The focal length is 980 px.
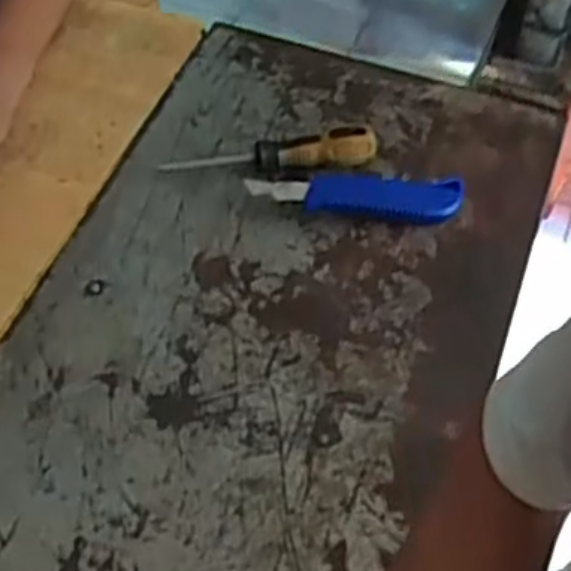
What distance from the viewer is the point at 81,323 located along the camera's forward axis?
2.353 feet

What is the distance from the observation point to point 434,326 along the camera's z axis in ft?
2.38

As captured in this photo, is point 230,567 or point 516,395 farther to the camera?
point 230,567

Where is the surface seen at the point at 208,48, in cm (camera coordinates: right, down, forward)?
(-7.1, -22.0, 91.0)

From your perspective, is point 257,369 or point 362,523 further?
point 257,369

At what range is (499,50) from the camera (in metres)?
2.10

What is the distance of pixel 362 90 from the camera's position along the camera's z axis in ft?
2.88

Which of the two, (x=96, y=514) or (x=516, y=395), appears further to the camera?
(x=96, y=514)

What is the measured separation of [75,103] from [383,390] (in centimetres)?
37.5

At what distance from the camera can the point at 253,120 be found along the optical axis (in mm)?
860

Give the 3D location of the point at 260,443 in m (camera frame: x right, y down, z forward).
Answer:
(-0.017, 0.107, 0.664)

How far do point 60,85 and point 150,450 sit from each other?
0.37 metres

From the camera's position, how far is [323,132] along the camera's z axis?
84.0cm

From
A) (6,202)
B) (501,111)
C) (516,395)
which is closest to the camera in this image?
(516,395)

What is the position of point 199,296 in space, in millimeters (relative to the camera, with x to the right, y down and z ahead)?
(-65, 9, 743)

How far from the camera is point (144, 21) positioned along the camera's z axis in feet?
3.08

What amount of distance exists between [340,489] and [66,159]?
36.9cm

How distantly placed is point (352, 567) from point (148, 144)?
39.6cm

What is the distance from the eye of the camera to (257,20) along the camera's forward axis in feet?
7.66

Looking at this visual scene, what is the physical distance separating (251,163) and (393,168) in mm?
123

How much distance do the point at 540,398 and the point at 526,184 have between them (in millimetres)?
427

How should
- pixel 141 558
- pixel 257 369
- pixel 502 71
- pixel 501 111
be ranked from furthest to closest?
1. pixel 502 71
2. pixel 501 111
3. pixel 257 369
4. pixel 141 558

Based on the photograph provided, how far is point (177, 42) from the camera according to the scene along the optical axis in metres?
0.93
